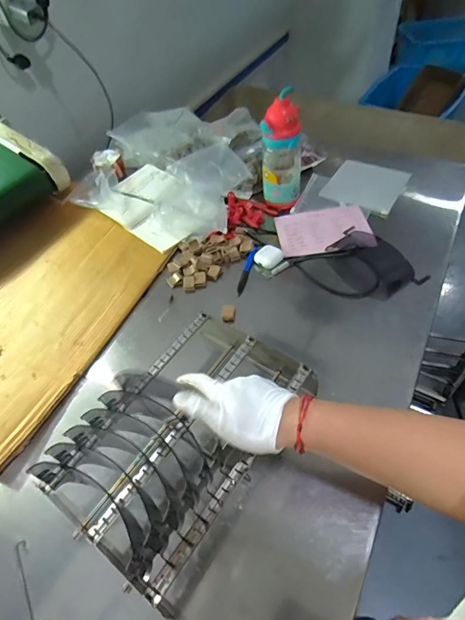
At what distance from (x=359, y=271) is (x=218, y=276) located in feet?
0.841

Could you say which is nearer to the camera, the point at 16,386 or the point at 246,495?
the point at 246,495

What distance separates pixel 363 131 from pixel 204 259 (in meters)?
1.141

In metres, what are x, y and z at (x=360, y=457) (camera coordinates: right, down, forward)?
(0.122, 0.140, 0.374)

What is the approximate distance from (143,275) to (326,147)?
1258 millimetres

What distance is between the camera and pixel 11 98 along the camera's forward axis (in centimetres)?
92.8

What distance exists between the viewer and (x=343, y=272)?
739 millimetres

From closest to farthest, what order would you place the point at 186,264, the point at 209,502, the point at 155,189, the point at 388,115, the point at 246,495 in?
the point at 209,502 → the point at 246,495 → the point at 186,264 → the point at 155,189 → the point at 388,115

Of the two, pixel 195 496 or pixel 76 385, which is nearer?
pixel 195 496

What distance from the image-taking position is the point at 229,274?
736 mm

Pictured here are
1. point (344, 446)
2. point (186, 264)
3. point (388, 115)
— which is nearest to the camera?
point (344, 446)

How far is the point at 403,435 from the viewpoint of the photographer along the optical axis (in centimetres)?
37.0

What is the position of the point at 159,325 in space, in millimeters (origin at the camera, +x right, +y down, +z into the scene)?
(-124, 26, 668)

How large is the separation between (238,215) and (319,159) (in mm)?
232

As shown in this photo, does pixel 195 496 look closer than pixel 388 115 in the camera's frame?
Yes

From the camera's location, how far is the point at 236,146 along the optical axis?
0.890 metres

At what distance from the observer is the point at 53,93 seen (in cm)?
104.1

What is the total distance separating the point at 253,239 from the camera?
75.8 centimetres

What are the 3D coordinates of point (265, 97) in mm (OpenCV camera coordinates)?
(131, -850, 1576)

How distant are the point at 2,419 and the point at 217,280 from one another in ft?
1.309

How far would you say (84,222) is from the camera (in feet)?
2.651

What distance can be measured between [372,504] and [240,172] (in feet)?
2.141

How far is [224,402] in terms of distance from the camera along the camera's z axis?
406 mm
